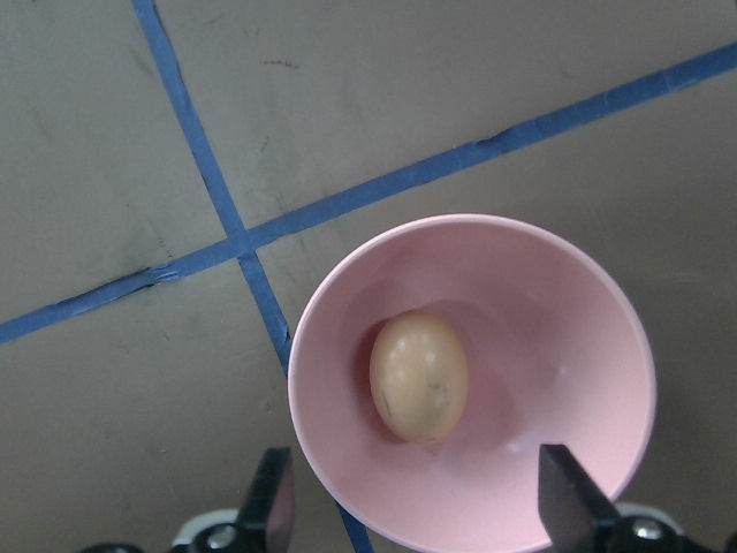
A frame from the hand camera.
> Estimate how far from the lens the surface at (378, 46) is. Reply in plain English.
Roughly 23.7 centimeters.
> I'd like the distance from the camera to the surface at (83, 146). Reply in plain English.
About 26.7 centimeters.
> Does the surface at (493, 230) lie beyond 10 centimeters of the camera?
yep
